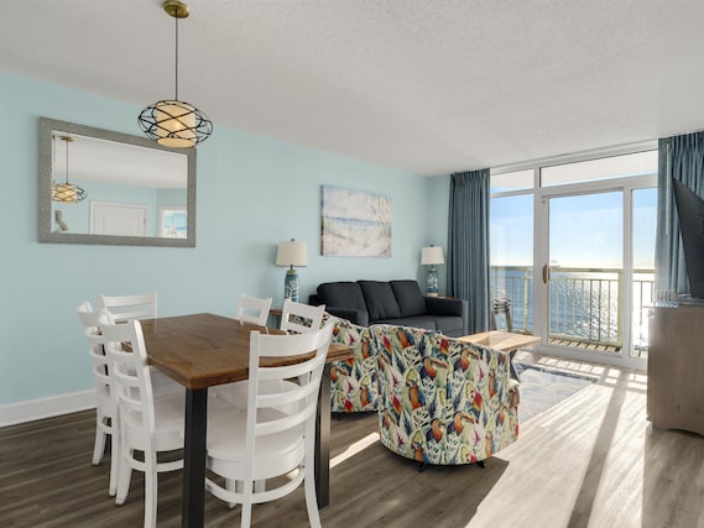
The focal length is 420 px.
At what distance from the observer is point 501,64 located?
110 inches

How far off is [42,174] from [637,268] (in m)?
5.78

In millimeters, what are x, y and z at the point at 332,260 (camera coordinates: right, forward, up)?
(-248, 5147, 46)

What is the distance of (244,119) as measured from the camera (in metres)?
3.86

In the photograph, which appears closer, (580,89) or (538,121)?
(580,89)

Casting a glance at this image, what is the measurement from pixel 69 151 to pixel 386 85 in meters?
2.46

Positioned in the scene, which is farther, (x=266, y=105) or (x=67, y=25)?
(x=266, y=105)

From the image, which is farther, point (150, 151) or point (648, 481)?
point (150, 151)

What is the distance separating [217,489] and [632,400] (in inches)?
144

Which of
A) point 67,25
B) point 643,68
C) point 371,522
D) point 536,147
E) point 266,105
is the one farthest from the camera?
point 536,147

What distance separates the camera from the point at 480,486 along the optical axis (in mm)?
2246

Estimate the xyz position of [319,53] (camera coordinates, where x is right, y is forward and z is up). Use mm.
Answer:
(-204, 2627, 1318)

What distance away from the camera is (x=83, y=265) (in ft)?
10.6

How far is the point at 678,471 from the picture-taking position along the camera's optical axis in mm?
2464

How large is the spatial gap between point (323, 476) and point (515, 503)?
951 millimetres

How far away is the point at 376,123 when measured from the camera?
3.96 m

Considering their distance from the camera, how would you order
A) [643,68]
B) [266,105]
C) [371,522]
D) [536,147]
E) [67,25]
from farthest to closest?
1. [536,147]
2. [266,105]
3. [643,68]
4. [67,25]
5. [371,522]

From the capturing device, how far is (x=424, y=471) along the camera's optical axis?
2394 mm

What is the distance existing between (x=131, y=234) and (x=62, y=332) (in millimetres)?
913

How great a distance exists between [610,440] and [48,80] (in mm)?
4709

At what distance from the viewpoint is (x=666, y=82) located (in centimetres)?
306

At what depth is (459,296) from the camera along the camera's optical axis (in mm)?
6004

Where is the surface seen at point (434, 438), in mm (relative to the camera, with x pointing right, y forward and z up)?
(451, 2319, -954)
